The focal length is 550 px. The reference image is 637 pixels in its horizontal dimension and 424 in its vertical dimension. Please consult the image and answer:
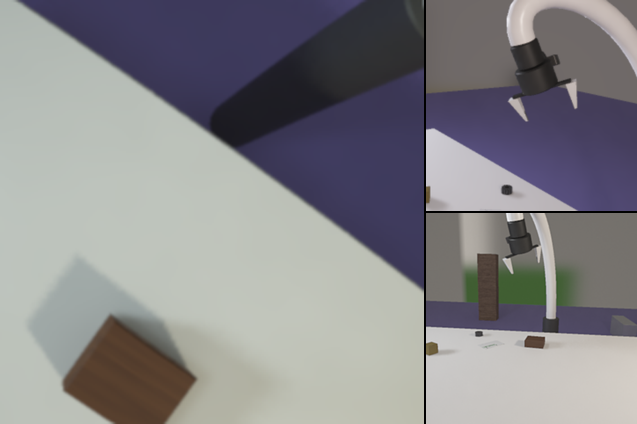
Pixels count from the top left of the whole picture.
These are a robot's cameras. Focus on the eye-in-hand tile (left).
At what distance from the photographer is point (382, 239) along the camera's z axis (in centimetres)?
111.8

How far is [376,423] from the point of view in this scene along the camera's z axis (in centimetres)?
42.3

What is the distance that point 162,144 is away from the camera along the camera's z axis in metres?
0.384

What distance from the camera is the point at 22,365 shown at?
13.90 inches

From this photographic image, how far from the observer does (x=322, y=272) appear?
0.413 meters

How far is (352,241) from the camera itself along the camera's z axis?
1.381 feet

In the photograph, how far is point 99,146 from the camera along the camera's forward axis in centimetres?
37.3

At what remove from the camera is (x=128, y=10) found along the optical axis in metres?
0.993

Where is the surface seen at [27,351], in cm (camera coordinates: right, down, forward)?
(-12.7, 9.2, 35.5)
